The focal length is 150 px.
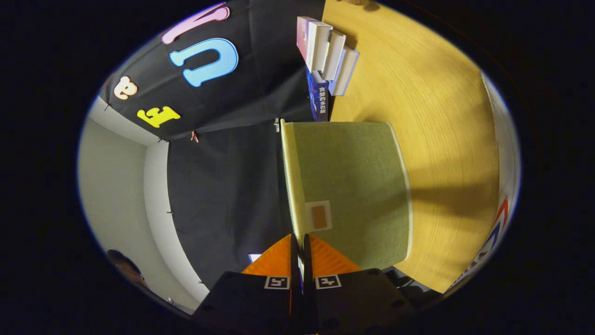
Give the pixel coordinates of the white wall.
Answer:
(112, 186)

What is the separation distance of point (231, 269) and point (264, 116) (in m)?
1.44

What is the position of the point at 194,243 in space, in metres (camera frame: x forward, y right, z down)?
(0.924, -0.915, 0.683)

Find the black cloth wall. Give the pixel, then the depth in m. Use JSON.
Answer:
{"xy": [223, 186], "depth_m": 1.039}

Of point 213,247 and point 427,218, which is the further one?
point 213,247

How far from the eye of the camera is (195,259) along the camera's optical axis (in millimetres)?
896

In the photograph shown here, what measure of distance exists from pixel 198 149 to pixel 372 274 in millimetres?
1418

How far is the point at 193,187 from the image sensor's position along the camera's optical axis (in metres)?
1.03

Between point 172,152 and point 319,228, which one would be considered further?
point 172,152

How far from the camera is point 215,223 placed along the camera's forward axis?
3.243 feet

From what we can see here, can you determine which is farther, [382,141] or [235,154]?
[235,154]

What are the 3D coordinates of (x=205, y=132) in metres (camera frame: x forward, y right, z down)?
(1.101, -0.843, -0.414)

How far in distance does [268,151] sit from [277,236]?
69.3 cm

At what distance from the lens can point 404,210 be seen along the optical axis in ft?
0.59

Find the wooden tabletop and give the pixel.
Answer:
(441, 139)

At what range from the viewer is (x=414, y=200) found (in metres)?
0.18

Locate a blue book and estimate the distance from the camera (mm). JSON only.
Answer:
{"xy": [319, 100], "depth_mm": 424}

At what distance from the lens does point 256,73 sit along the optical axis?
2.116 feet

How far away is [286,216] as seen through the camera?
99.6 cm

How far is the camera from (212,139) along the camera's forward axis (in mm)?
1093

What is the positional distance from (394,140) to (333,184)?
13.1 centimetres
